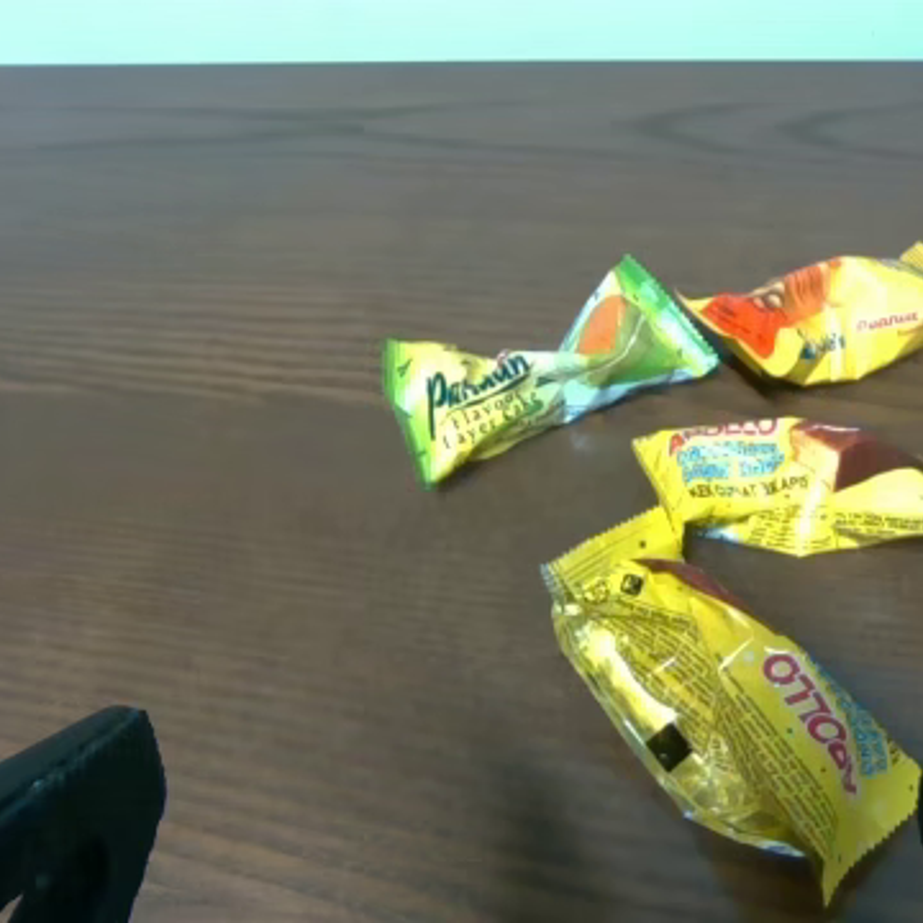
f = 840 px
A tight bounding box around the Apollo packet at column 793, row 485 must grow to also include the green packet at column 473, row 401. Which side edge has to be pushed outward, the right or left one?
left
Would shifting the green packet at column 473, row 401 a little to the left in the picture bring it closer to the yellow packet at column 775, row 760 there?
no
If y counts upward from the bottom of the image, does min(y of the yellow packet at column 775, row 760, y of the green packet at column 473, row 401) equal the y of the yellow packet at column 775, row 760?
yes
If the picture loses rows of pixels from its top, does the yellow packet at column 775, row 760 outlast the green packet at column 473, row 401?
yes
